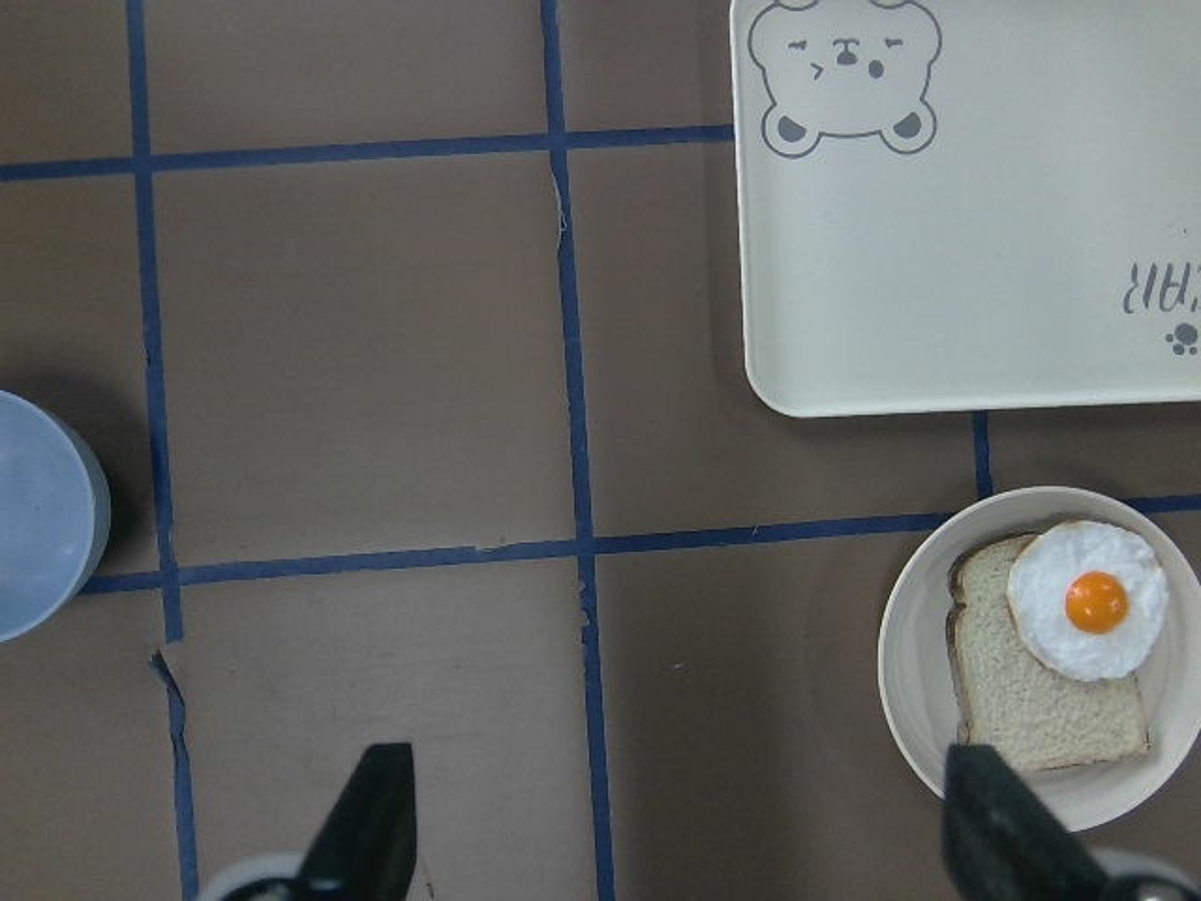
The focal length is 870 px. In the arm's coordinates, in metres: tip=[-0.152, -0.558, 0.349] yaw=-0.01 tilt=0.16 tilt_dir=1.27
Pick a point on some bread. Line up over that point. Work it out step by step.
Bread: pixel (1048, 721)
Going straight down, the gripper lands at: (604, 577)
Error right in the image ≈ 0.254 m
Error up in the image ≈ -0.086 m
Image right, in the arm's axes = (cos(yaw), sin(yaw)) = (cos(-0.01), sin(-0.01)) = (1.000, -0.010)
Image up, in the arm's axes = (-sin(yaw), cos(yaw)) = (0.010, 1.000)
Move = error right × image right + error up × image up = 0.254 × (1.000, -0.010) + (-0.086) × (0.010, 1.000) = (0.253, -0.089) m
Goal = tip + move = (-0.152, -0.558) + (0.253, -0.089) = (0.101, -0.647) m
Length of the move = √(0.253² + (-0.089)²) = 0.268 m
Lined up already (within 0.02 m)? 0.268 ≥ 0.02, so no
